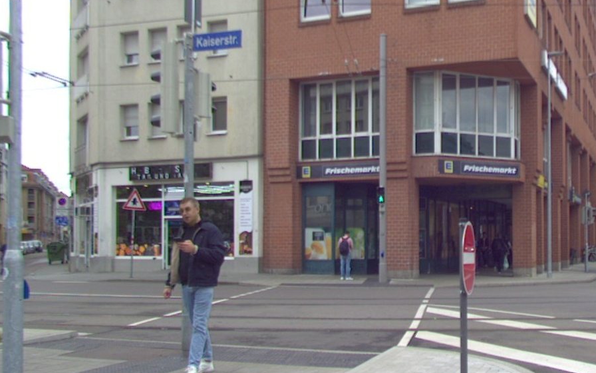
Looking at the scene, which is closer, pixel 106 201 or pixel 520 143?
pixel 520 143

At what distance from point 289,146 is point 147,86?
7143mm

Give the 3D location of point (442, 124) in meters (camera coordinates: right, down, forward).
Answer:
(5.18, -2.21, 23.56)

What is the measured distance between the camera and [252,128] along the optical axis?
26471mm

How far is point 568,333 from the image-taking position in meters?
9.31

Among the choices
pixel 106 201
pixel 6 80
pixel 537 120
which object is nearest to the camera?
pixel 6 80

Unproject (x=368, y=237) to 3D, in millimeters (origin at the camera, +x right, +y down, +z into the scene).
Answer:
(2794, 1957, 26272)

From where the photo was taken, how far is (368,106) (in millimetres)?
28613

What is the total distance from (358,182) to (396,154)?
221cm

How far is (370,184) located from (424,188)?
7.72 ft

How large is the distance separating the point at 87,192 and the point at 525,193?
19177 mm

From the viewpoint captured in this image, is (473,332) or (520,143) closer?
(473,332)

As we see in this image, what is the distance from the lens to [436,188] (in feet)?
87.5

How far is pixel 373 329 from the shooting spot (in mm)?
10440

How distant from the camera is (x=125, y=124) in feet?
98.1

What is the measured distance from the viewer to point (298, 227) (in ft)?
84.4

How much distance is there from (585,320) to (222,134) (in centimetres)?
1881

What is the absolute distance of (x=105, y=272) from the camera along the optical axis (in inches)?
1165

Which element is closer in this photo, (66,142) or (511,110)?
(511,110)

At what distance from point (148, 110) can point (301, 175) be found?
7.45m

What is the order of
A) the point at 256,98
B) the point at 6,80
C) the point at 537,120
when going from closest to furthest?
the point at 6,80
the point at 537,120
the point at 256,98

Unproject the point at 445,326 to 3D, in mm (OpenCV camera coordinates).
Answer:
(2400, 2226, 10551)

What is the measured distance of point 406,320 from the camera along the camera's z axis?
1170 centimetres
